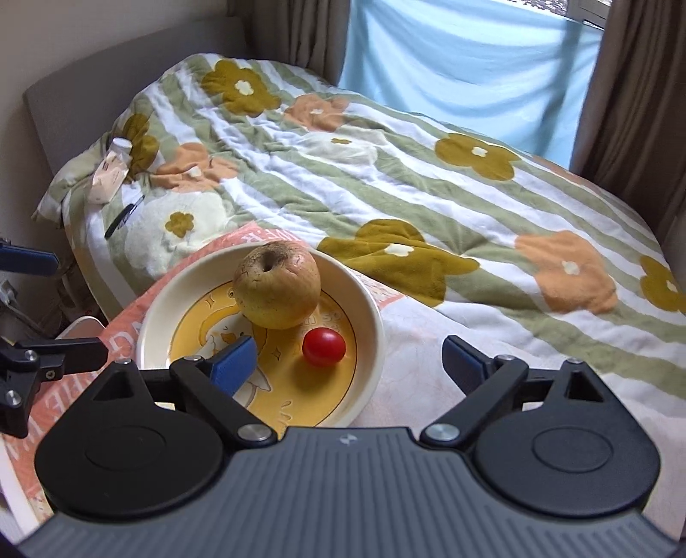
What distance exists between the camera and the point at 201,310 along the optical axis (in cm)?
27.6

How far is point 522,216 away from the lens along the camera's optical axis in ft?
2.360

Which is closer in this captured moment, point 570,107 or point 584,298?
point 584,298

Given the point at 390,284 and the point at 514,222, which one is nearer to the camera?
the point at 390,284

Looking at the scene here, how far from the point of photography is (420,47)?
114.3 cm

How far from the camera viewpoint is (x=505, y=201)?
2.464 feet

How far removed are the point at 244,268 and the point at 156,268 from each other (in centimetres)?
44.6

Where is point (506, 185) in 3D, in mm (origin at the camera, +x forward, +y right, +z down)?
(794, 445, -225)

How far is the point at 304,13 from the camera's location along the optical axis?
3.566ft

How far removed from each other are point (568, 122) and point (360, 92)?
1002 millimetres

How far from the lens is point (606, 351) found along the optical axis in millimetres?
459

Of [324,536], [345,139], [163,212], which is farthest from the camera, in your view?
[345,139]

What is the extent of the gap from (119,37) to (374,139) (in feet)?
3.597

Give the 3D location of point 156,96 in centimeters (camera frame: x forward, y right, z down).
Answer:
(83.0, -64.6, -57.5)

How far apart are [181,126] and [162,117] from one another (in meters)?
0.083

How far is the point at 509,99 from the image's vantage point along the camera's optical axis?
1106 millimetres

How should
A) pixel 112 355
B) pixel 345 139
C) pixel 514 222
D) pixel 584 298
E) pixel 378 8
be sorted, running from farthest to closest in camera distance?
pixel 378 8
pixel 345 139
pixel 514 222
pixel 584 298
pixel 112 355

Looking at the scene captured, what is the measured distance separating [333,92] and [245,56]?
599mm

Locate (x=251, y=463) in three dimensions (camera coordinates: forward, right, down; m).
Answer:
(0.048, -0.017, 0.036)

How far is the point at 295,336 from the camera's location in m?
0.264

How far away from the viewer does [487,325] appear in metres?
0.504

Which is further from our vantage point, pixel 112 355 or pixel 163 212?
pixel 163 212

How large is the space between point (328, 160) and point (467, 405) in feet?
2.805
